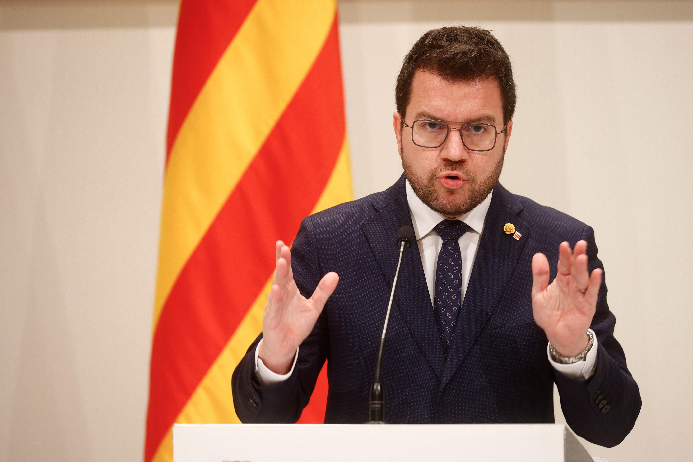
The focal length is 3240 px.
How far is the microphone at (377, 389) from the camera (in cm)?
421.9
